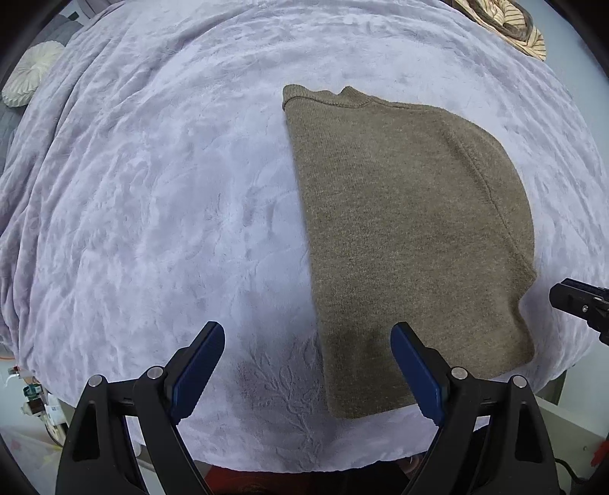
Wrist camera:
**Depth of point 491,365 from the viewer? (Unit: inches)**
Roughly 5.6 inches.

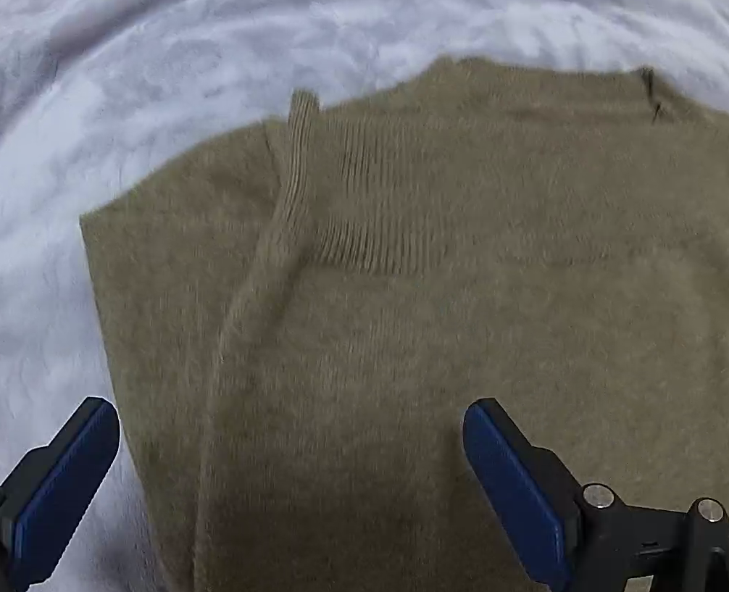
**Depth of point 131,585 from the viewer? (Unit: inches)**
Roughly 5.3 inches.

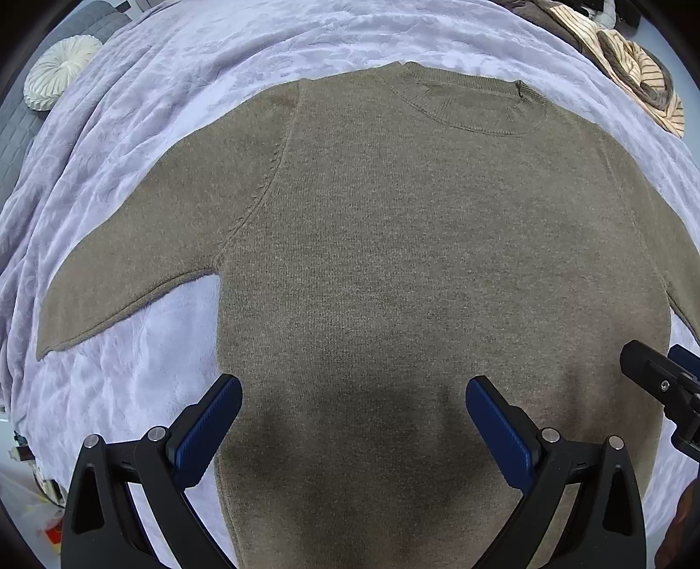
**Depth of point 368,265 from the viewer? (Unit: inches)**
Roughly 6.4 inches.

